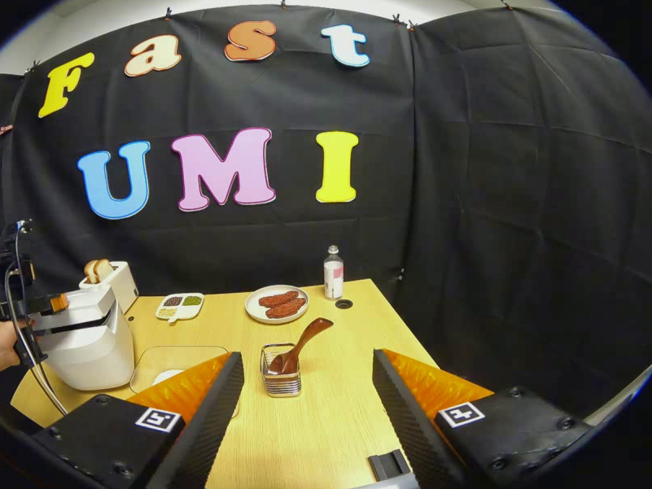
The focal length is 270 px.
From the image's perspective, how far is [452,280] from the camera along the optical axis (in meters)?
0.917

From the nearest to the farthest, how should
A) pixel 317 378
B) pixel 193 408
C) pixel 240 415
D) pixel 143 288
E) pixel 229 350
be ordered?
pixel 193 408, pixel 240 415, pixel 317 378, pixel 229 350, pixel 143 288

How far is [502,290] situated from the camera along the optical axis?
2.401 feet

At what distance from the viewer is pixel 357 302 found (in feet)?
2.596

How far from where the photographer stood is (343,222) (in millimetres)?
1013

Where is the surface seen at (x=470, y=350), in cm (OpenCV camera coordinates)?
(57.5, 46.8, 82.9)

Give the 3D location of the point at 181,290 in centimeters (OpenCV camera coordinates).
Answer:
(-58.5, 21.7, 93.9)

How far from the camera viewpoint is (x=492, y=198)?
0.747m

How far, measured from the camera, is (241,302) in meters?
0.822

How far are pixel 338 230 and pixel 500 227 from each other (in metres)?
0.610

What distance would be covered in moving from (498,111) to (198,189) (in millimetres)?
1124

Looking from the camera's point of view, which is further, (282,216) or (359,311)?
(282,216)

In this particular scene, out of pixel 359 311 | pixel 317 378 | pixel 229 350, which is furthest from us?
pixel 359 311

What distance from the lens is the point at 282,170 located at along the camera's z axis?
89.8 centimetres

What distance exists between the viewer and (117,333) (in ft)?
1.396

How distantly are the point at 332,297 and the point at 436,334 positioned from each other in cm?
55.0

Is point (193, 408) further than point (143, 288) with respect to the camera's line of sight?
No

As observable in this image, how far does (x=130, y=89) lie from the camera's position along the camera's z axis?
60.9 cm

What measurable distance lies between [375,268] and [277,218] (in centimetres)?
48.3

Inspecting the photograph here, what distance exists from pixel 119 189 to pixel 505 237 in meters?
1.395

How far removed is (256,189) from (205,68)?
597 millimetres

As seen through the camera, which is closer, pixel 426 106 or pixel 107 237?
pixel 107 237

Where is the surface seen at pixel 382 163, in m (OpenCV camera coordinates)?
(0.228, -0.361, 0.982)
